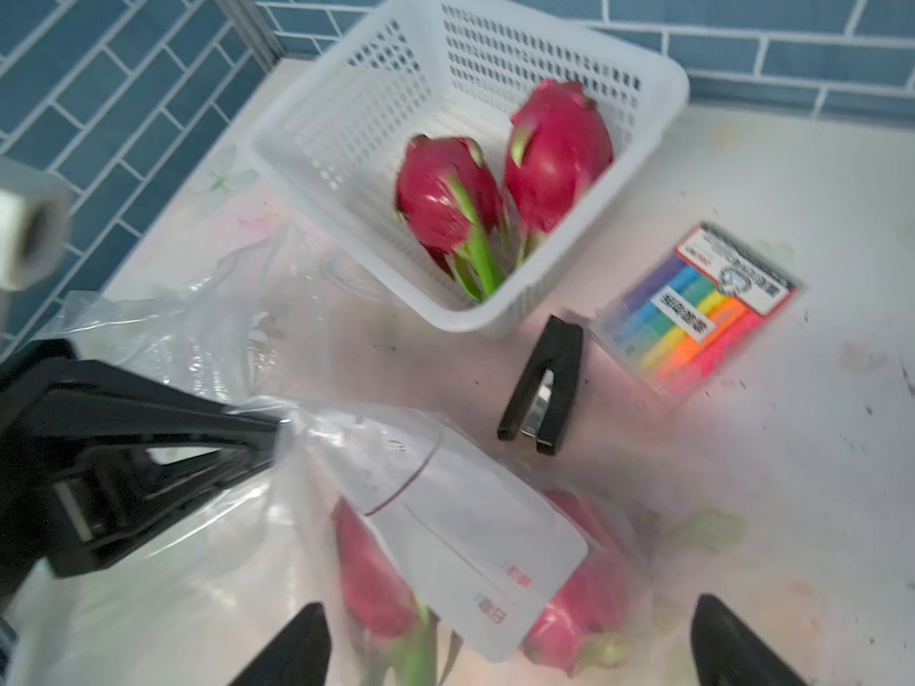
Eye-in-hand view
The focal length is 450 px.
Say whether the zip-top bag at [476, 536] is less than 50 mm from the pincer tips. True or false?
false
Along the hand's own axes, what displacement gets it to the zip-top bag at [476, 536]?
10 mm left / 58 mm down / 76 mm forward
